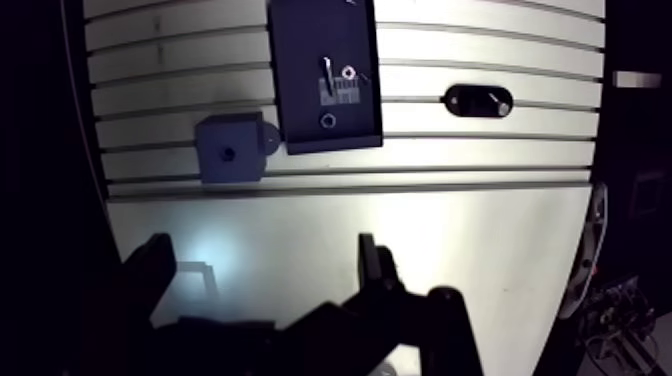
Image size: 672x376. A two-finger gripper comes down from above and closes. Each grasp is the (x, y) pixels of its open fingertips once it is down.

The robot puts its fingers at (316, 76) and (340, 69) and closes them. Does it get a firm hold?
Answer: Yes

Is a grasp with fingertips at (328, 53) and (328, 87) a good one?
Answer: No

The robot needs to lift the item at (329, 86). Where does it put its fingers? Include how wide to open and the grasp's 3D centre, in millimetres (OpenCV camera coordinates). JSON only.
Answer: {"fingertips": [[311, 81], [347, 67]], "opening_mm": 50, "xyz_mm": [-4, -159, 475]}

